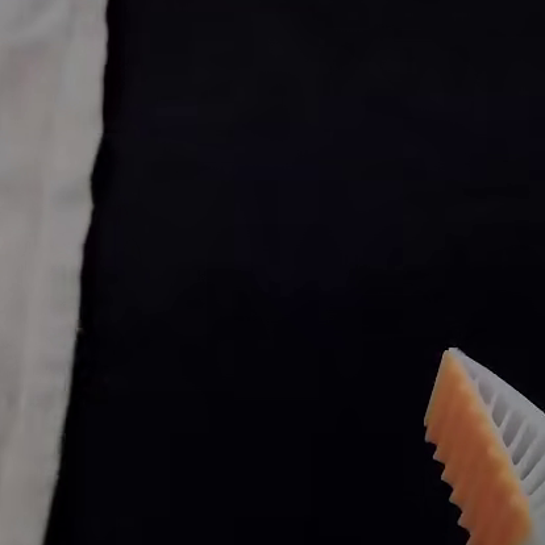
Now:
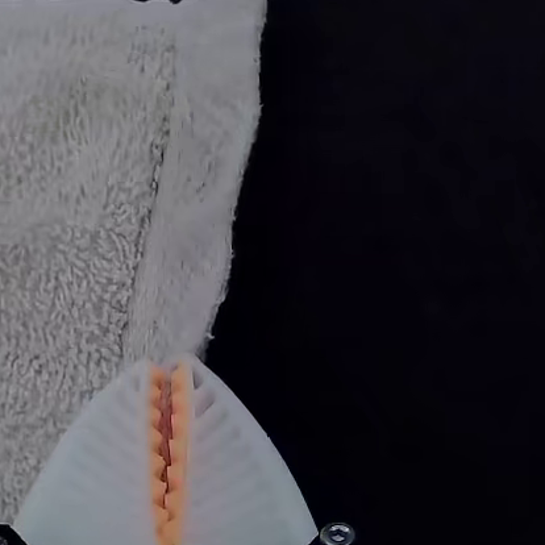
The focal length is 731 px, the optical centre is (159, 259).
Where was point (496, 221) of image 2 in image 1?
[231, 13]
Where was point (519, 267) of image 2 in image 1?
[243, 26]
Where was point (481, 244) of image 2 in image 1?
[223, 22]
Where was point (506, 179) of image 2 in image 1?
out of view
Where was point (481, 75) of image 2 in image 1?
out of view
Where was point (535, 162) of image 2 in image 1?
out of view
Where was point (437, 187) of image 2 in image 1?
[201, 7]
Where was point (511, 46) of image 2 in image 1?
out of view
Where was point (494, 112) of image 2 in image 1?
out of view
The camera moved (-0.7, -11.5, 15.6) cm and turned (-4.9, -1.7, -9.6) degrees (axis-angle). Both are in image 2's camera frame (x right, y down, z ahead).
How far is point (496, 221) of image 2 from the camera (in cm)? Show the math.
Same point in image 1: (231, 13)
Lens distortion: too large to triangulate
Estimated depth: about 12.7 cm
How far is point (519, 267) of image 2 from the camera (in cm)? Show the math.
Same point in image 1: (243, 26)
Lens distortion: too large to triangulate
Estimated depth: about 12.3 cm
